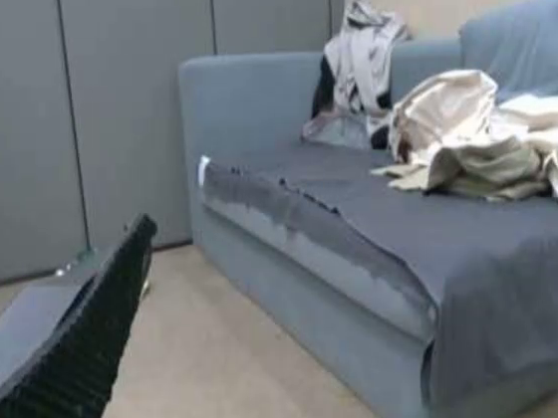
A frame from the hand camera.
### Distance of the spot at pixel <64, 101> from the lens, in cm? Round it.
The depth of the spot at pixel <64, 101> is 172 centimetres.

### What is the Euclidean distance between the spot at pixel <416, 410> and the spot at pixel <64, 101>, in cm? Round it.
The real-world distance between the spot at pixel <416, 410> and the spot at pixel <64, 101> is approximately 143 centimetres.

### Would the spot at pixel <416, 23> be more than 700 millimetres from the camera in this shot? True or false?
True

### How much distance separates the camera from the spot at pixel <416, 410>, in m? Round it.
From the lens, the spot at pixel <416, 410> is about 0.76 metres away.

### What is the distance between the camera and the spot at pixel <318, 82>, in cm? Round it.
From the lens, the spot at pixel <318, 82> is about 186 centimetres away.

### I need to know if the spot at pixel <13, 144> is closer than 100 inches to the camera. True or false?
True

